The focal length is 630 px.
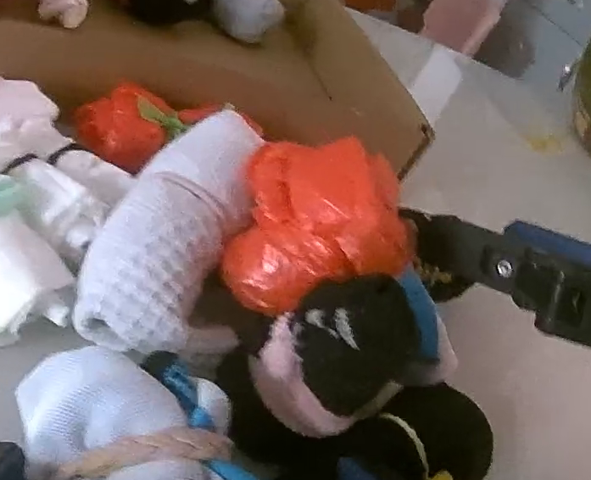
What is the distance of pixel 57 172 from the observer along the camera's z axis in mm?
198

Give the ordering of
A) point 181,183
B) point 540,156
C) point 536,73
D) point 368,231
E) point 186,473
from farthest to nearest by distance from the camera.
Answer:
1. point 536,73
2. point 540,156
3. point 181,183
4. point 368,231
5. point 186,473

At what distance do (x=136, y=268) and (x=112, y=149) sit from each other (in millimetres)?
86

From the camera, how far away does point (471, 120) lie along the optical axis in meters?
0.551

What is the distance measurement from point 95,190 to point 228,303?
0.066 m

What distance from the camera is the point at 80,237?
0.621ft

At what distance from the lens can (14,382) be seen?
17.0 centimetres

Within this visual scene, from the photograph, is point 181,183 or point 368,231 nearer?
point 368,231

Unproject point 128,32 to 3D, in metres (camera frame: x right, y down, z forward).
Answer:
(-0.099, -0.131, 0.368)

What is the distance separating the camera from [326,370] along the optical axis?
0.529 ft

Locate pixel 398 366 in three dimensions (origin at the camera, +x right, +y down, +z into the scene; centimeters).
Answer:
(2.8, 3.3, 16.5)

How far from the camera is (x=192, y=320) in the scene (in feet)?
0.593

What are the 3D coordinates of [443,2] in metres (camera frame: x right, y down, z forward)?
(0.396, -0.613, 1.532)

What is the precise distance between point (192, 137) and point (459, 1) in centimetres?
146.2

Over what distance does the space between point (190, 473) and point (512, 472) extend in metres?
0.170

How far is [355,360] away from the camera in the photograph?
0.160 m

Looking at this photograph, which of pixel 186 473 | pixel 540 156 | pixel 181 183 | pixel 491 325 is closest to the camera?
pixel 186 473

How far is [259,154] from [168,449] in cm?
10.5

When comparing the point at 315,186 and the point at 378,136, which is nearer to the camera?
the point at 315,186

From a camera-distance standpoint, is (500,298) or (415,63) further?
(415,63)

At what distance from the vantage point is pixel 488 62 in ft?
5.154

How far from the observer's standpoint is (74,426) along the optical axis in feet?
0.418

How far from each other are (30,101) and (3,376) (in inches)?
4.55
